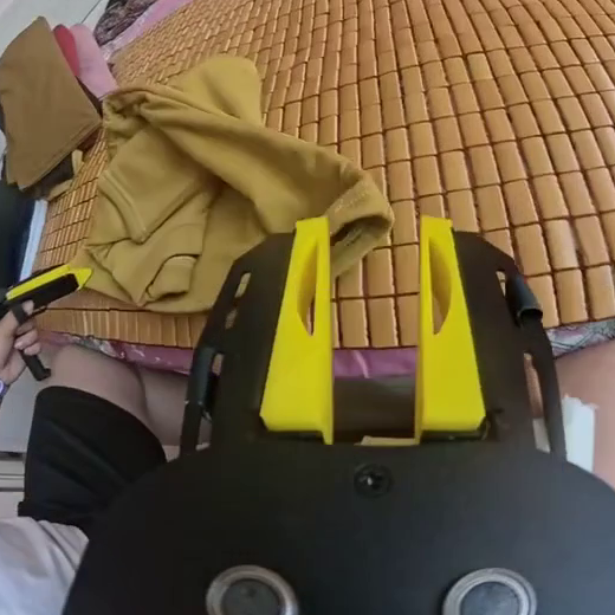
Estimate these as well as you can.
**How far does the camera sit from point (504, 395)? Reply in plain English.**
About 6.1 centimetres from the camera.

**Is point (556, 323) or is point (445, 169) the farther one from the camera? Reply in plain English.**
Point (445, 169) sits farther back.

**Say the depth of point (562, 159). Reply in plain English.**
17.9 centimetres, roughly.

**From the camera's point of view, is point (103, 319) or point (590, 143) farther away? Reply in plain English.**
It would be point (103, 319).

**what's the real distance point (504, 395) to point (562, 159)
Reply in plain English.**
Estimated: 22.6 centimetres.

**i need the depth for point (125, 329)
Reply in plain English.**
Point (125, 329) sits about 37.5 centimetres away.

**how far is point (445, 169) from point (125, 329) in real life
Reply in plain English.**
approx 38.0 centimetres

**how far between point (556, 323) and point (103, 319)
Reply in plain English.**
Roughly 47.8 centimetres.

